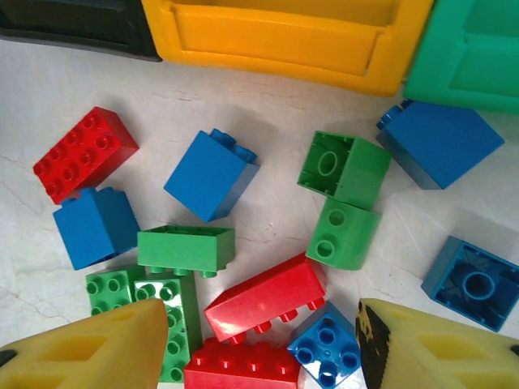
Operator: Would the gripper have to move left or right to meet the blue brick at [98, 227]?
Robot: left
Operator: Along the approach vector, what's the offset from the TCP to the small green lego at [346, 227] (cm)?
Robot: 6.3cm
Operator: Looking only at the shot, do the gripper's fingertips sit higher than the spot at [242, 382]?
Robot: yes
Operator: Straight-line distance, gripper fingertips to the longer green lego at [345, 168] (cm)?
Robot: 8.5cm
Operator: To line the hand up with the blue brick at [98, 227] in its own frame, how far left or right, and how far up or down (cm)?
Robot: 9.4cm left / 2.6cm down
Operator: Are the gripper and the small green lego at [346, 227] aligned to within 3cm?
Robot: no
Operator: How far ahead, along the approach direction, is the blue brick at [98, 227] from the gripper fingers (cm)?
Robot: 9.0cm
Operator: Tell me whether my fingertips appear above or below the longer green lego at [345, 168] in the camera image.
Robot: below
